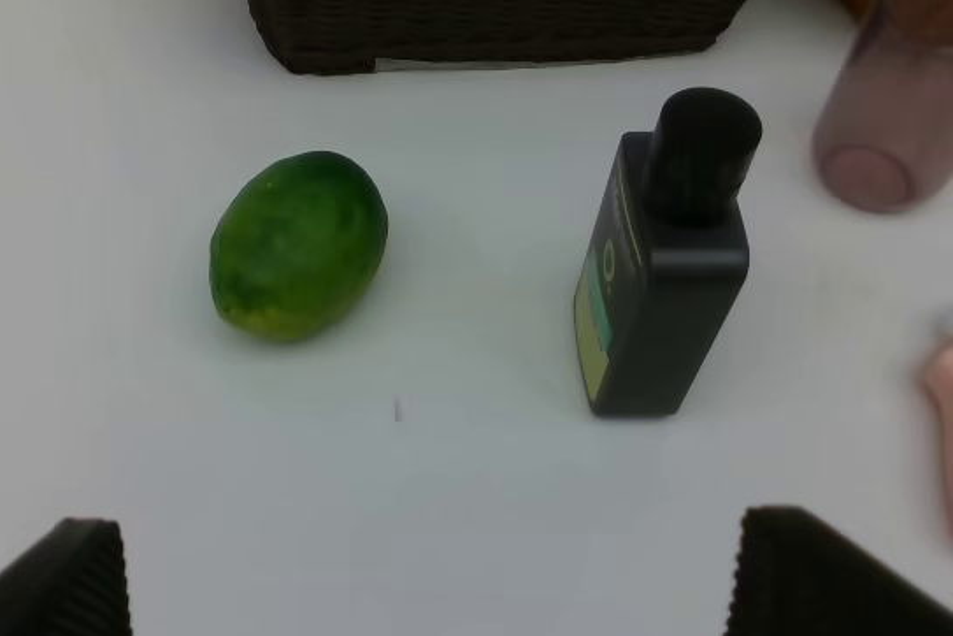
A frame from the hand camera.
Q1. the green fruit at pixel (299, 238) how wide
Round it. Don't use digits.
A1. six centimetres

